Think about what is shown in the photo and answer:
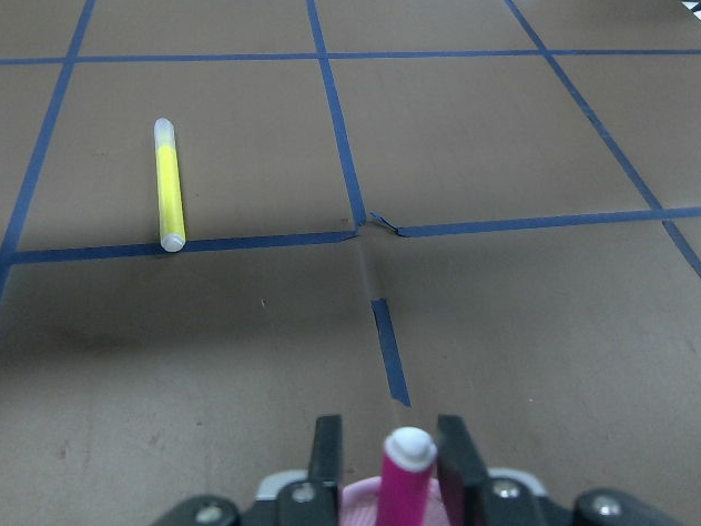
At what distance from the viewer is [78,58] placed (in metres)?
0.48

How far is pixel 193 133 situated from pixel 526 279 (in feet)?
0.95

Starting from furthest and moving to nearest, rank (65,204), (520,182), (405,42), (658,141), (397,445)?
(405,42)
(658,141)
(520,182)
(65,204)
(397,445)

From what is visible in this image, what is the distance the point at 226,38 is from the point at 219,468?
0.43 meters

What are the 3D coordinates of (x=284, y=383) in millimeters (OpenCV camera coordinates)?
(-38, 69, 295)

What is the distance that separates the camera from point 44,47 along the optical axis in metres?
0.49

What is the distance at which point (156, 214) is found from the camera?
1.208 feet

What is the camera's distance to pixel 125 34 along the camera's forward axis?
514 mm

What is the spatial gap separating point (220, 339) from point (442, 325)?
0.452 feet

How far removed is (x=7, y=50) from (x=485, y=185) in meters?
0.46

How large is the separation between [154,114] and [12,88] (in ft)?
0.43

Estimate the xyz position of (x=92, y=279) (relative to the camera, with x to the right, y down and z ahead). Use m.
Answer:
(-0.166, 0.010, 0.331)

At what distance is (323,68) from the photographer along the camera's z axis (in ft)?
1.65

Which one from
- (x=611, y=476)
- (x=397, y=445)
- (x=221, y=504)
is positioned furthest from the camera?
(x=611, y=476)

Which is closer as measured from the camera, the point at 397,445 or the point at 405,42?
the point at 397,445

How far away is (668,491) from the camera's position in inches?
10.67

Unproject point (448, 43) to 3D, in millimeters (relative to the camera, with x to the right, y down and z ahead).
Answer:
(105, -236, 548)

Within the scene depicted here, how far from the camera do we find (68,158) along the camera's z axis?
0.40 meters

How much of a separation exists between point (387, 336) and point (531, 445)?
3.98 inches

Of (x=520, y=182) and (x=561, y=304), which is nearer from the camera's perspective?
(x=561, y=304)

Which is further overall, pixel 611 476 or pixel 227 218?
pixel 227 218

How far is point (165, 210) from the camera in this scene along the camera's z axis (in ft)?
1.17

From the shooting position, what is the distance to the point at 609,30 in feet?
1.94
